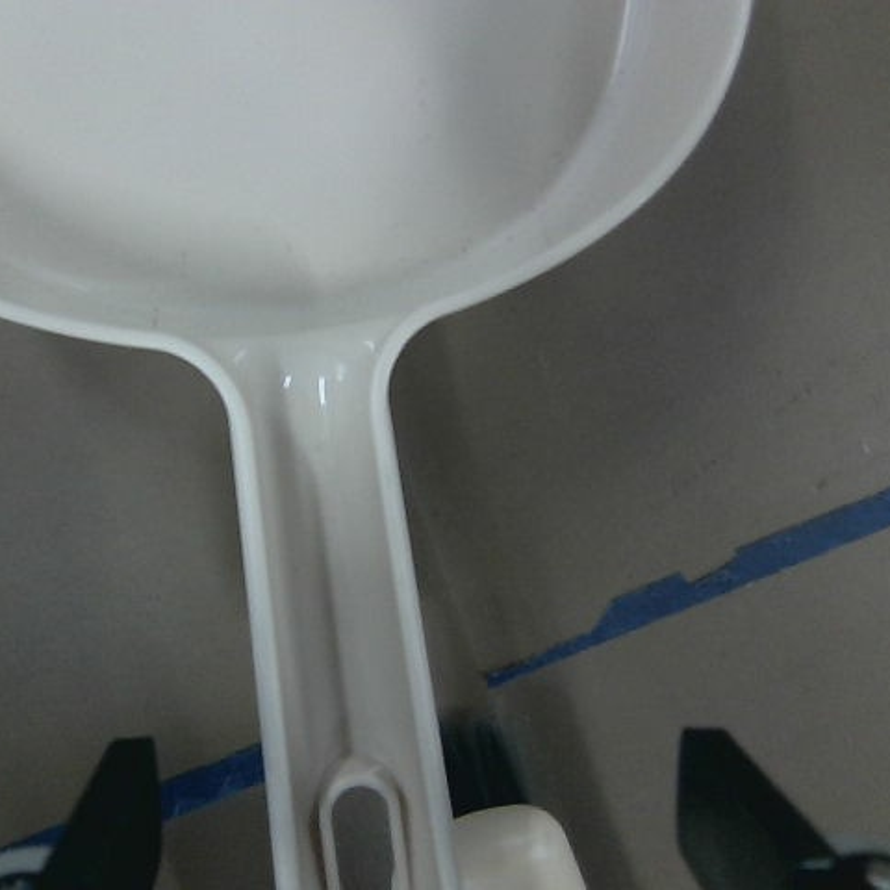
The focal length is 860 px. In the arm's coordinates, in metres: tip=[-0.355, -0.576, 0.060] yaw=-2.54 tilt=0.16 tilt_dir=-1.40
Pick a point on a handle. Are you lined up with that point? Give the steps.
Handle: pixel (345, 696)
Where the gripper would land: (410, 756)
Gap right in the image ~ -0.013 m
Gap up in the image ~ 0.013 m
Image right, in the arm's axes = (cos(yaw), sin(yaw)) = (cos(-2.54), sin(-2.54)) = (-0.824, -0.566)
Image up, in the arm's axes = (-sin(yaw), cos(yaw)) = (0.566, -0.824)
Move = gap right * image right + gap up * image up = -0.013 * (-0.824, -0.566) + 0.013 * (0.566, -0.824) = (0.018, -0.003) m
Target = tip + move = (-0.355, -0.576) + (0.018, -0.003) = (-0.337, -0.579) m
Distance to move = sqrt(0.018**2 + (-0.003)**2) = 0.018 m
Lined up (within 0.02 m)? 0.018 < 0.02, so yes
